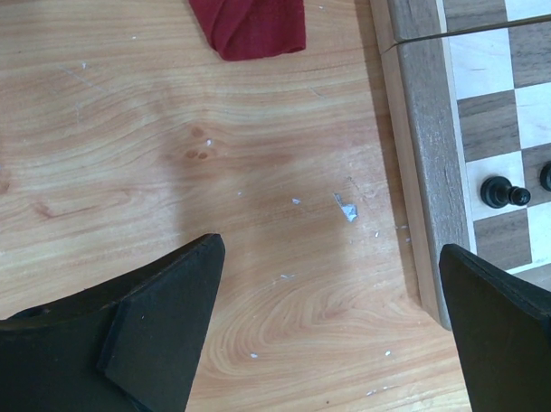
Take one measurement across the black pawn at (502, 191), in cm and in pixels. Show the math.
Actual size ≈ 2.2 cm
Edge pixels: (480, 194), (526, 189)
Size in pixels = √((526 - 480)² + (194 - 189)²) = 46 px
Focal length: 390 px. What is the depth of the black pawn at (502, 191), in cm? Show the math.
Distance = focal length · actual size / size in pixels = 390 · 2.2 / 46 = 18.7 cm
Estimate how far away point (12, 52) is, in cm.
16.8
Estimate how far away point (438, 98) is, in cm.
17.9
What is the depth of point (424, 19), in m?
0.17
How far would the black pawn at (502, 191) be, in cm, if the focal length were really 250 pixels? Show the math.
Distance = focal length · actual size / size in pixels = 250 · 2.2 / 46 = 12.0 cm
